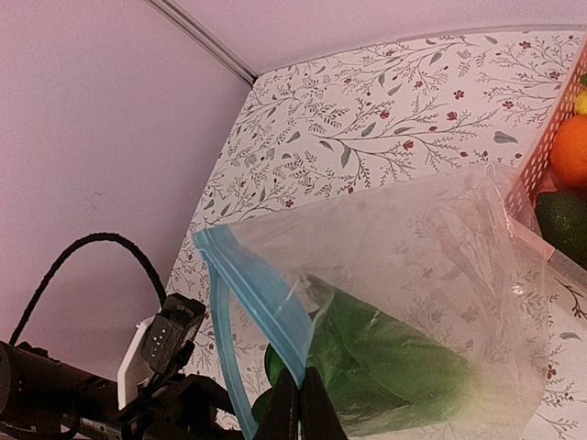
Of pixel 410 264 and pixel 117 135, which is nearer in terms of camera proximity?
pixel 410 264

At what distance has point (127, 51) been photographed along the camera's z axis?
539 mm

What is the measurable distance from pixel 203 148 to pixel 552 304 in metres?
0.722

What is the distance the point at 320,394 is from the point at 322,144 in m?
0.456

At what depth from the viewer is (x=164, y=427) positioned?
0.154 metres

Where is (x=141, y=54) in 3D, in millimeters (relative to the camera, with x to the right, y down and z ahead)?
(-334, -358, 563)

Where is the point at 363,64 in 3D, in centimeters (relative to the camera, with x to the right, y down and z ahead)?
(12.5, -27.9, 51.2)

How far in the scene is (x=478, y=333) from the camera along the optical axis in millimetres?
261

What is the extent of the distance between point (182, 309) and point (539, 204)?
303mm

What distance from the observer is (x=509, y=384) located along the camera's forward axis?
0.219 meters

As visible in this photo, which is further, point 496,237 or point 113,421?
point 496,237

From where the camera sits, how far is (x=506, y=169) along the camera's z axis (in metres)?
0.298

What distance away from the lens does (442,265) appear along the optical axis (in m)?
0.313

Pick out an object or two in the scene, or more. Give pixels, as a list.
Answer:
- zipper (252, 289)

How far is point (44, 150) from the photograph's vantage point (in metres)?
0.445

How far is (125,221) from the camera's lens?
1.923 feet

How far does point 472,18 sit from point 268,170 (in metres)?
0.452
